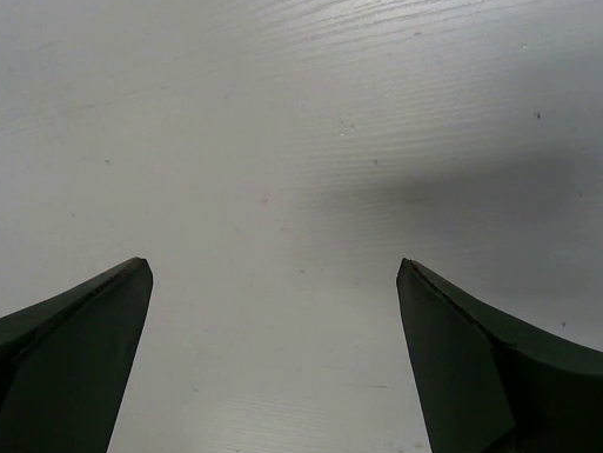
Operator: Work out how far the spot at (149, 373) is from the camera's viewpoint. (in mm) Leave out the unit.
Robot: 418
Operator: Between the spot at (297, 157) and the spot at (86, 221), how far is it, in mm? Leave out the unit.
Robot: 202
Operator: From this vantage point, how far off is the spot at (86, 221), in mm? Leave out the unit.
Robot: 369
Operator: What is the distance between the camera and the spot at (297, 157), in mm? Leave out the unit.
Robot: 271
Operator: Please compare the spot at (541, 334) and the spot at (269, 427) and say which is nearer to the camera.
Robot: spot at (541, 334)
